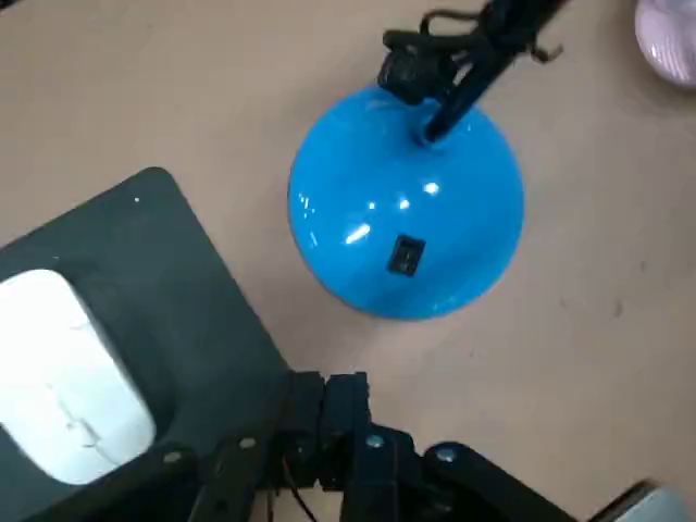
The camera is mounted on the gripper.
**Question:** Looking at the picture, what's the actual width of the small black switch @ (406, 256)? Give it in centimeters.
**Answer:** 1.4 centimeters

